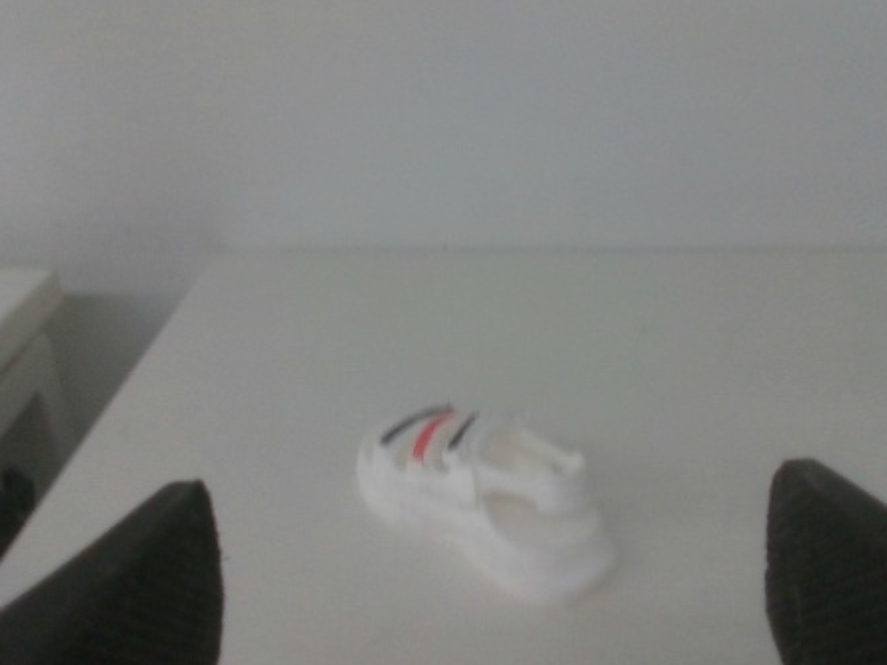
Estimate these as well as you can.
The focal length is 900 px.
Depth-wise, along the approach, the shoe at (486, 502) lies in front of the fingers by 206 millimetres.
